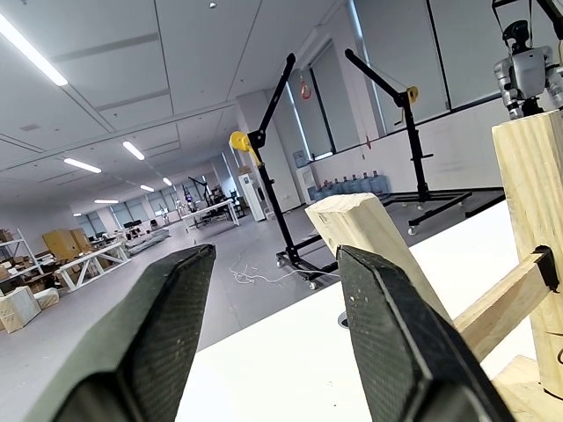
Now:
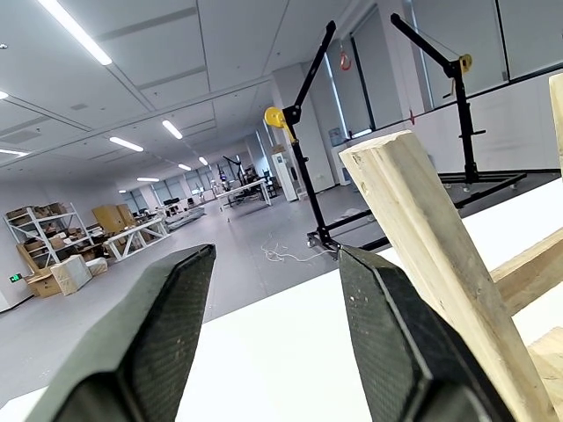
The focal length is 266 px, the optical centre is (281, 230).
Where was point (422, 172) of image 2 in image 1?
[387, 235]
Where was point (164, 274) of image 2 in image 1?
on the gripper
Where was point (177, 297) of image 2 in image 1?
on the gripper
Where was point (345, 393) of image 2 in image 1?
out of view
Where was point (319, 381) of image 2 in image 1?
out of view
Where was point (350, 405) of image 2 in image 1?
out of view
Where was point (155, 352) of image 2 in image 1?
on the gripper
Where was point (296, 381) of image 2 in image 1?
out of view
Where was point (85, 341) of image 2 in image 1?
on the gripper
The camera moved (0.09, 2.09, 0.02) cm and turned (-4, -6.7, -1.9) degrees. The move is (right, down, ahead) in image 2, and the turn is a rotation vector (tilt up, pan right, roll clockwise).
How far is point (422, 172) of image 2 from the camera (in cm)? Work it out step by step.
Match in image 1: (387, 235)
Lens distortion: small
With the camera's turn undone = (387, 235) rotated by (4, 6.7, 1.9) degrees = (425, 220)
Disparity in y = 220 − 172 = 48 px
Pixels from centre = 220 − 230 = -10 px
Depth = (focal length × move down − pixels from centre × move ahead) / disparity = (266 × 2.09 − (-10) × 0.02) / 48 = (555.94 − (-0.2)) / 48 = 556.14 / 48 = 11.6 cm
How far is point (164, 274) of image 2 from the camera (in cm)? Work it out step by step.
Match in image 1: it moves with the camera, so can't triangulate
Depth by eye ≈ 7.1 cm
